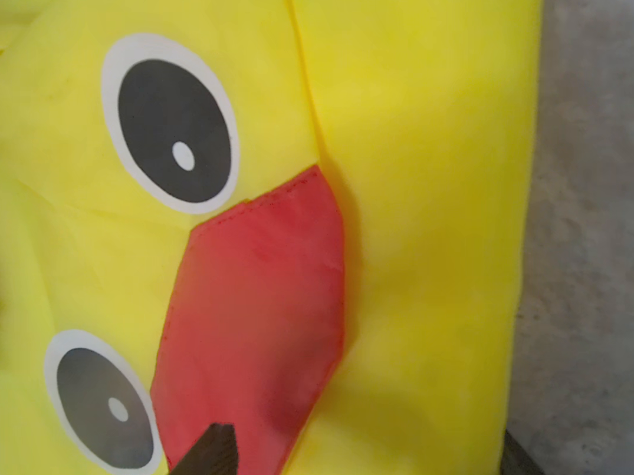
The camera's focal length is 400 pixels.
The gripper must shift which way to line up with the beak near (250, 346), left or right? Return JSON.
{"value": "left"}
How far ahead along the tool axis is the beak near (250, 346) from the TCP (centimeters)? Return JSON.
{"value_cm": 1.9}
